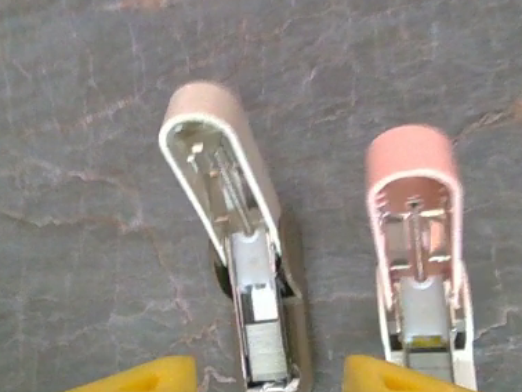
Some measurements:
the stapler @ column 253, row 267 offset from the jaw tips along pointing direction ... 8.2 centimeters
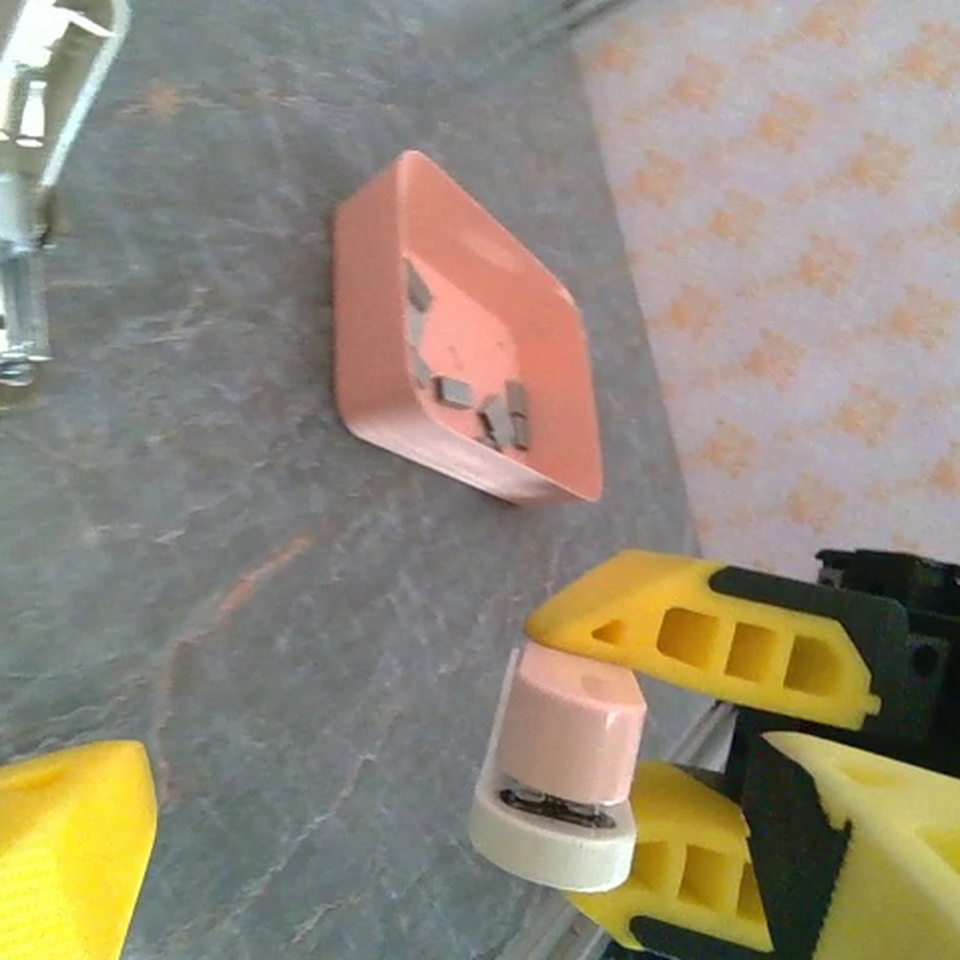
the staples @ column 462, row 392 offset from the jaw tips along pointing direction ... 32.0 centimeters
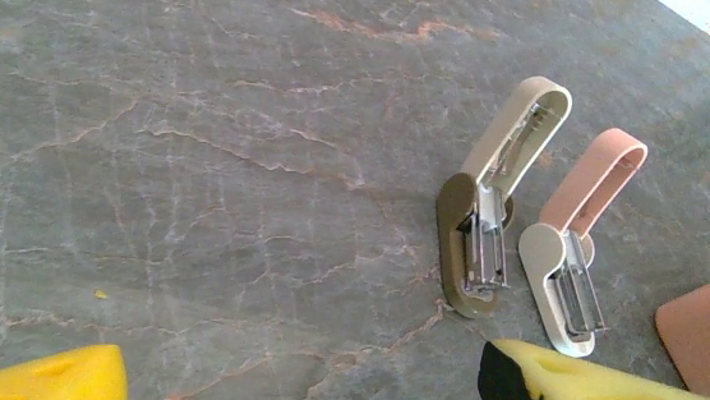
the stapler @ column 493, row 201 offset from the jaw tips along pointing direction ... 14.8 centimeters
